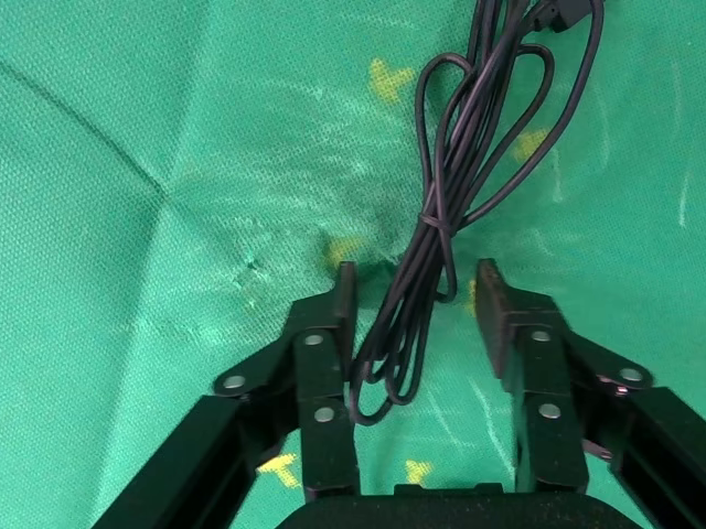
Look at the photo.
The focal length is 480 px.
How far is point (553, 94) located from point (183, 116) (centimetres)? 12.2
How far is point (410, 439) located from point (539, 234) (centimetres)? 9.7
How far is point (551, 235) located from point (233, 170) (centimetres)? 11.6
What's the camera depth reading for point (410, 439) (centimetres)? 19.5
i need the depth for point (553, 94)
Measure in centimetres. 16.2
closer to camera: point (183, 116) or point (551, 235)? point (183, 116)
